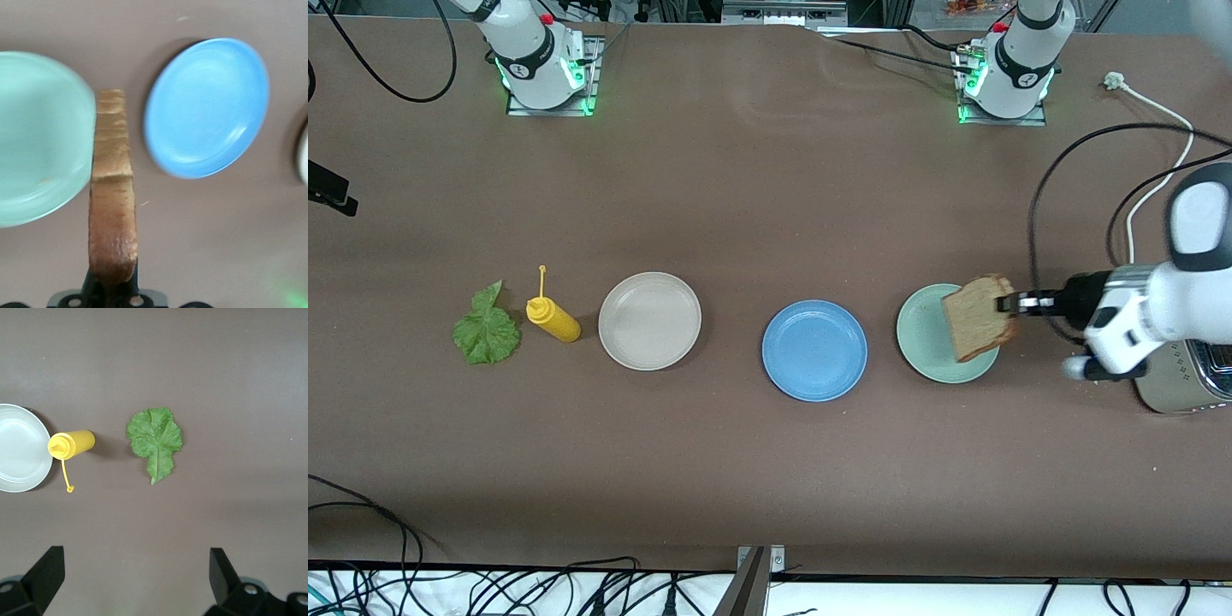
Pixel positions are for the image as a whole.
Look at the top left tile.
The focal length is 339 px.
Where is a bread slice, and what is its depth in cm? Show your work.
Location: (113, 187)
Edge pixels: (90, 189), (133, 189)
Apparent span = 133 - 90 = 43 px
Actual span ≈ 1.7 cm
Depth = focal length × actual span / apparent span = 339 × 1.7 / 43 = 13.4 cm
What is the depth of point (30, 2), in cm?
34.3
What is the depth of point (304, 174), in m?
0.616
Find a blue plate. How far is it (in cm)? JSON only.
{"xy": [207, 107], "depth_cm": 47.3}
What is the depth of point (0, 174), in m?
0.392
